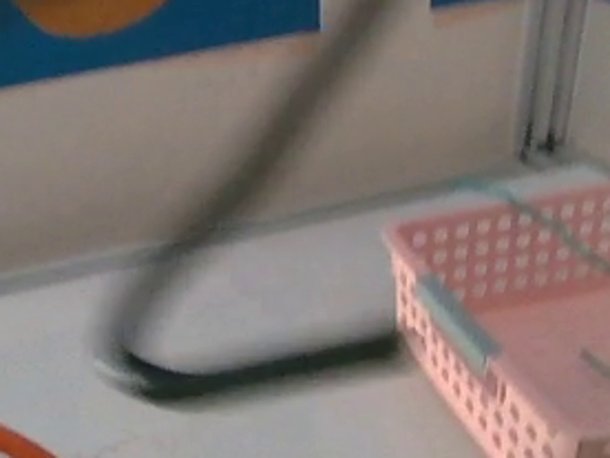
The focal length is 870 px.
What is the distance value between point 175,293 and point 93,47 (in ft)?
0.70

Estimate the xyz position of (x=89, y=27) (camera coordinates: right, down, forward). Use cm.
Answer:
(-17.3, -16.2, 68.5)

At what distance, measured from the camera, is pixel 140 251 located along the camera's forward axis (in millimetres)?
726

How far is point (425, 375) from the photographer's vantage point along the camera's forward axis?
56.3 centimetres

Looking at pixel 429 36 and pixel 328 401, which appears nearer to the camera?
pixel 328 401

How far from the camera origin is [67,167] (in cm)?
72.9

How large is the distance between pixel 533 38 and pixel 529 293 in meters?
0.34

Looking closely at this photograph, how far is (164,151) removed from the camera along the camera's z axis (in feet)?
2.50

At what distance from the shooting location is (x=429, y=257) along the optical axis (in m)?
0.58

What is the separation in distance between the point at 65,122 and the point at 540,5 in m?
0.45

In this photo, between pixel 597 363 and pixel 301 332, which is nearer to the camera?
pixel 597 363

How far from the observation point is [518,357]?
574 millimetres

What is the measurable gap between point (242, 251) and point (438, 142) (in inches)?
10.88

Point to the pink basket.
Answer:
[529,366]

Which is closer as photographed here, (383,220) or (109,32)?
(109,32)

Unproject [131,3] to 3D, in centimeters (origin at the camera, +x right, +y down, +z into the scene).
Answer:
(-14.0, -18.2, 69.2)

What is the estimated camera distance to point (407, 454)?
0.50 metres

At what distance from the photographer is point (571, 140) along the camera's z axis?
35.60 inches
